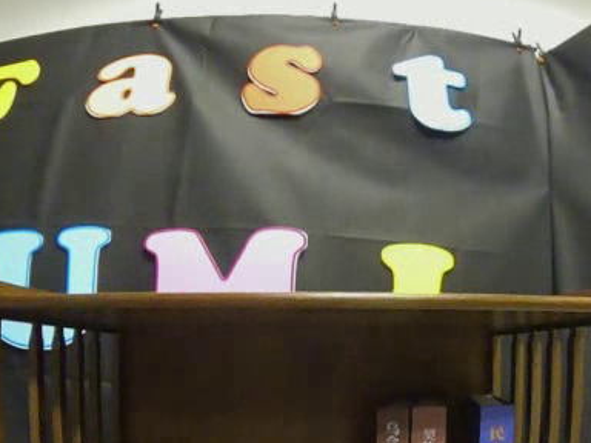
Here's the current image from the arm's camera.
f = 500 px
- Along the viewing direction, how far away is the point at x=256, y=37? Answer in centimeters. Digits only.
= 135.0
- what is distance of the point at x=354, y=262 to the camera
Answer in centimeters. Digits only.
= 108.3
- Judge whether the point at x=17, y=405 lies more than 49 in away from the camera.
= No.
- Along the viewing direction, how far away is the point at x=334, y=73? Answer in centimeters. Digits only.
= 130.7
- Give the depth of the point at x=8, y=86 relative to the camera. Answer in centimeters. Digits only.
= 122.7
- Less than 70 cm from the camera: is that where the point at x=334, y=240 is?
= No.
